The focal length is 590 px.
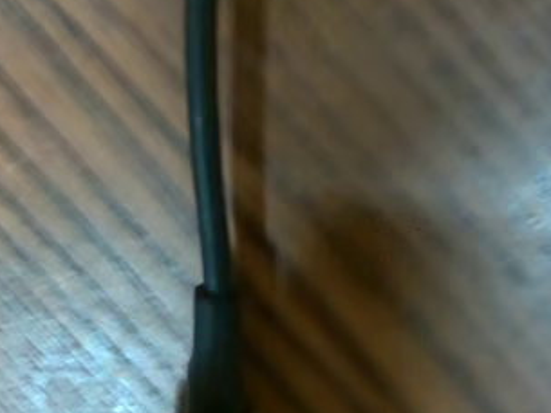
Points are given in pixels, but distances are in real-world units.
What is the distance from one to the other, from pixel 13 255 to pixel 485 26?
0.074 meters

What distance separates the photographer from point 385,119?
0.257 ft

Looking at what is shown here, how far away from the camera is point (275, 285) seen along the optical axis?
0.281 ft

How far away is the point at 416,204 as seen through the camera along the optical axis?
8.1 centimetres

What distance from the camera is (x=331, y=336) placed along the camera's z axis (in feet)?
0.285

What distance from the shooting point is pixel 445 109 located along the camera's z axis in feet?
0.254

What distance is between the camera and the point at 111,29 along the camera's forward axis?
0.079 metres

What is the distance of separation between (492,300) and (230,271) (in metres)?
0.036

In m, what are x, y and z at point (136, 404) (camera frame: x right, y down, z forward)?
(-0.023, 0.033, 0.094)

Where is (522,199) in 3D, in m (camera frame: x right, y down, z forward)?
(0.032, -0.001, 0.079)

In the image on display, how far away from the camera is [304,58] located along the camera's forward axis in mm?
77

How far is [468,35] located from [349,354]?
0.046 metres

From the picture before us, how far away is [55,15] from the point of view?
0.079 meters

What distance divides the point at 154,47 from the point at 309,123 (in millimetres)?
23

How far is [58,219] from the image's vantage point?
8.7cm

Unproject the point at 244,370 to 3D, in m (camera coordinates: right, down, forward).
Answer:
(-0.005, 0.026, 0.090)
